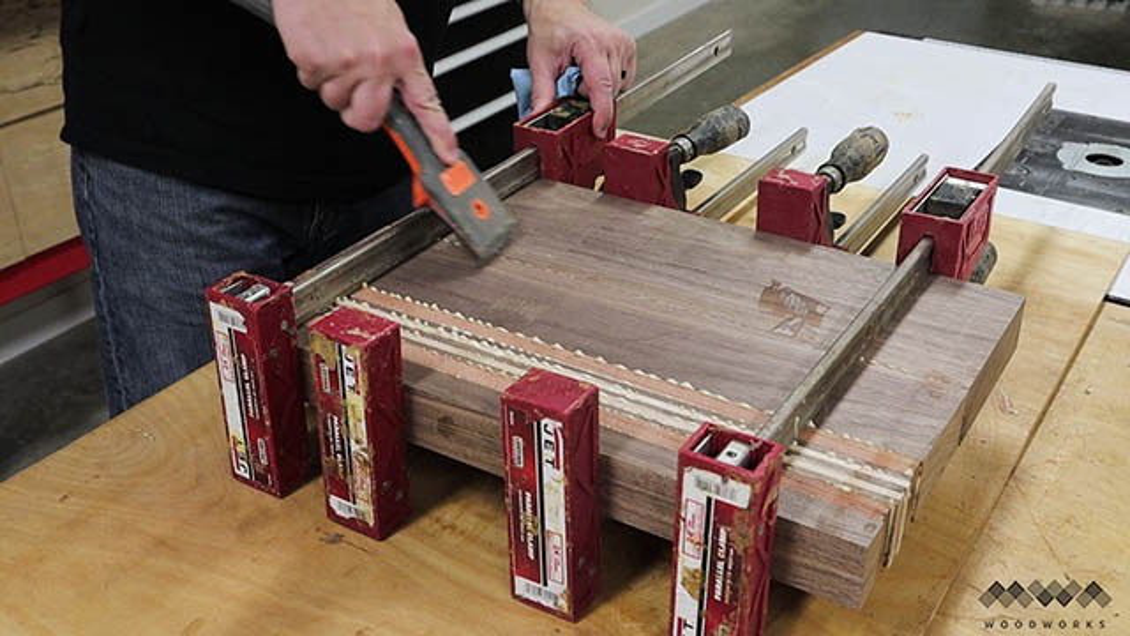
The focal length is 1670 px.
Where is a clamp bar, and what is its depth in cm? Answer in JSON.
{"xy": [498, 177], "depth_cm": 153.9}
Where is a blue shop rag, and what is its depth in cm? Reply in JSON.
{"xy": [528, 87], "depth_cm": 172.0}
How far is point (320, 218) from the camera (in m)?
1.612
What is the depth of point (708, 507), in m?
1.126
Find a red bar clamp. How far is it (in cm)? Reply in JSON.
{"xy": [260, 382], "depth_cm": 128.3}
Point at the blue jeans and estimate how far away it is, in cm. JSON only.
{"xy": [188, 258], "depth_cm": 156.8}
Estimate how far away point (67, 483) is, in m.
1.338
